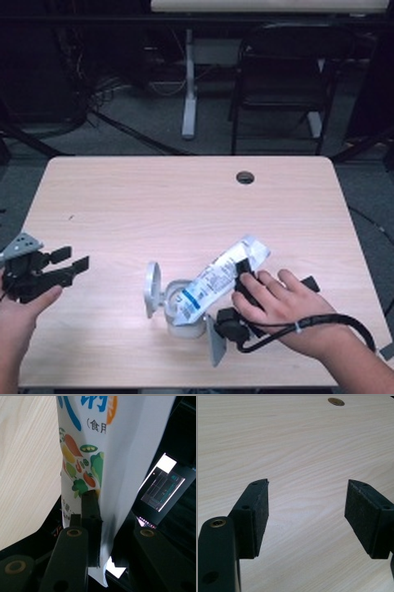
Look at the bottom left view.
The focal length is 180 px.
1. I want to know how far pixel <53, 428> is from pixel <11, 536>. In cm, please. Roughly is fine. Tell me briefly.
As the crow flies, pixel <53, 428> to pixel <11, 536> is 28 centimetres.
2. Any idea how far pixel <141, 498> is from pixel <152, 548>? In cm, please. Roughly is fine. Tell me briefly.
The estimated distance from pixel <152, 548> to pixel <141, 498> is 141 centimetres.
3. Would you say pixel <152, 548> sits under 10 centimetres away from the camera?
Yes.
4. how far away is pixel <2, 537> from the camera in this shot
In cm, please. Roughly is fine. Tell me briefly.
Judging by eye, pixel <2, 537> is 39 centimetres from the camera.
5. For this image, determine the depth of pixel <11, 536>. In cm, please. Roughly is fine. Tell me briefly.
Pixel <11, 536> has a depth from the camera of 42 centimetres.
6. Measured from the camera, is pixel <53, 428> farther than pixel <10, 425>?
Yes.
7. What's the z-distance of pixel <141, 498> from the camera? In cm, please. Roughly is fine. Tell me briefly.
The distance from the camera to pixel <141, 498> is 144 centimetres.
